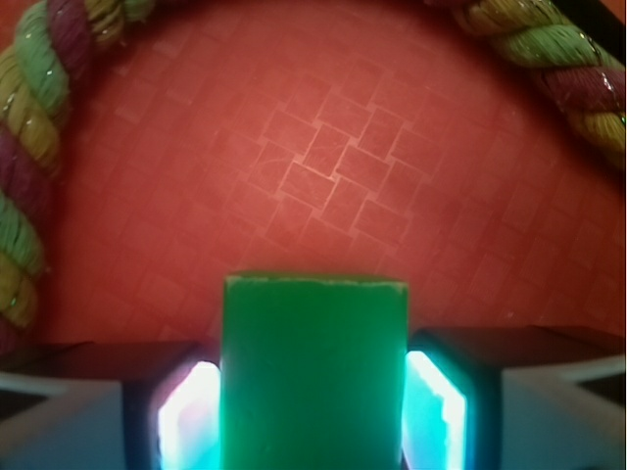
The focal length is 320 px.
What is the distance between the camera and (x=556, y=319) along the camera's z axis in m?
0.076

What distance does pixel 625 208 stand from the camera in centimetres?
7.6
